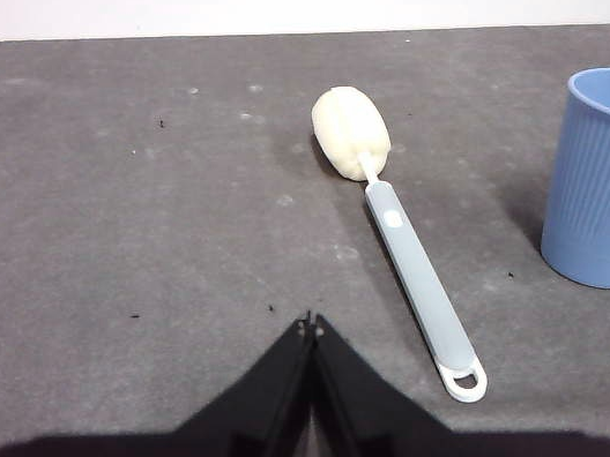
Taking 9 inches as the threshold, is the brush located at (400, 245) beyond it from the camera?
yes
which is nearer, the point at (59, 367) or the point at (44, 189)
the point at (59, 367)
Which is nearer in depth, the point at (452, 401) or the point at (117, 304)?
the point at (452, 401)
